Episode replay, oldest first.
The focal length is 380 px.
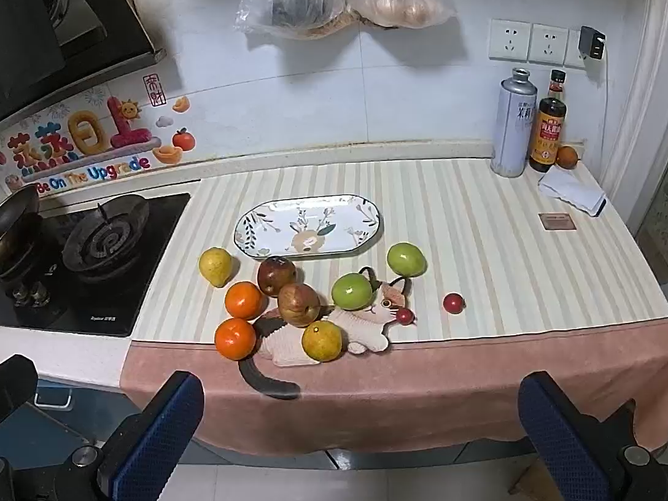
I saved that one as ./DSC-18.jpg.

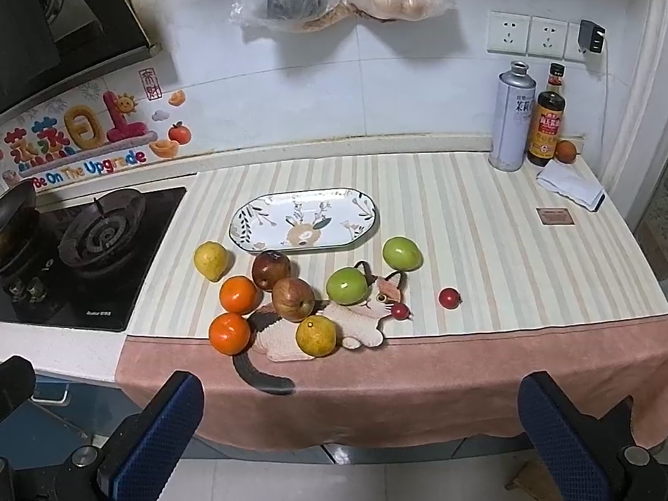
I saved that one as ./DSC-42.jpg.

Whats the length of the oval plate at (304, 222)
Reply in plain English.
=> The longest visible dimension of the oval plate at (304, 222) is 29.1 centimeters.
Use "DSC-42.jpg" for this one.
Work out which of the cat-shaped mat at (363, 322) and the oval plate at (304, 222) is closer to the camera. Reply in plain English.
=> Of the two, the cat-shaped mat at (363, 322) and the oval plate at (304, 222), the one nearest the camera is the cat-shaped mat.
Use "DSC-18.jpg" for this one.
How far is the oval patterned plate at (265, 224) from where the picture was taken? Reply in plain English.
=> The distance from the camera to the oval patterned plate at (265, 224) is 75.7 centimeters.
